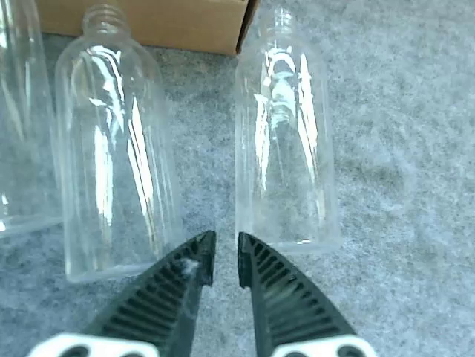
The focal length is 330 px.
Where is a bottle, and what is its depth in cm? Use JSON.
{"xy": [286, 198], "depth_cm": 15.8}
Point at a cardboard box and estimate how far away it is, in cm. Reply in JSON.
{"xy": [197, 25], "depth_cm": 15.8}
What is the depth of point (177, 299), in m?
0.09
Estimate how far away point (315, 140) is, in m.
0.17
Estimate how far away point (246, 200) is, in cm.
15.5
